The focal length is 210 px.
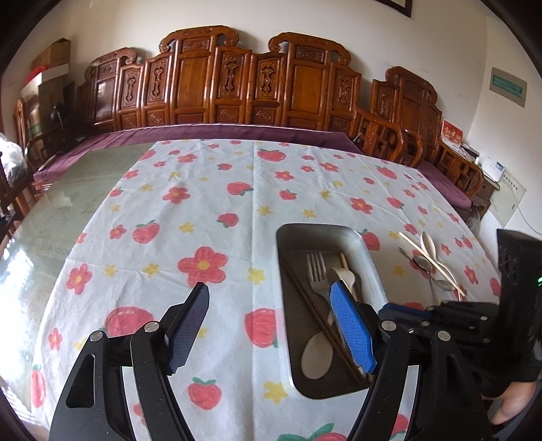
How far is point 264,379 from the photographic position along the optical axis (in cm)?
17.7

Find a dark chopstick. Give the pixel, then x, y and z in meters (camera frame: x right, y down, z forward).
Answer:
(320, 319), at (0.059, 0.106, 0.229)

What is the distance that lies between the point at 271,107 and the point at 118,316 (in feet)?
4.101

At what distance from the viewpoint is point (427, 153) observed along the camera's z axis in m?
1.241

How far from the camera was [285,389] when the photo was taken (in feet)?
0.533

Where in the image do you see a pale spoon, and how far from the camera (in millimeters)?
(317, 353), 188 millimeters

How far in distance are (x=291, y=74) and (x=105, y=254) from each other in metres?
1.281

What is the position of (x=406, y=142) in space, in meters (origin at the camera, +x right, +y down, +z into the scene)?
(0.578, -0.374, 0.690)

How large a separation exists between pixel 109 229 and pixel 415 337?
42.0 centimetres

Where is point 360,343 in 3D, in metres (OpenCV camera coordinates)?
(0.037, 0.047, 0.072)

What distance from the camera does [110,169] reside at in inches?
17.34

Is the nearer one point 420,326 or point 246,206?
point 420,326

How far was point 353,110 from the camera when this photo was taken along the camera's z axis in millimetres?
1099

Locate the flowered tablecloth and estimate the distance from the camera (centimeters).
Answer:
(210,210), 35.5 centimeters

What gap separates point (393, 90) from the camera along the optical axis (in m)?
1.016

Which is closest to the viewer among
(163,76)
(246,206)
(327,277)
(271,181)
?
(327,277)

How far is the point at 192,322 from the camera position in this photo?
8.6 cm

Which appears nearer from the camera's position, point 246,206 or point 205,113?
point 246,206

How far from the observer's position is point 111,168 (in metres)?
0.447

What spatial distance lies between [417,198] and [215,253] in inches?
22.40
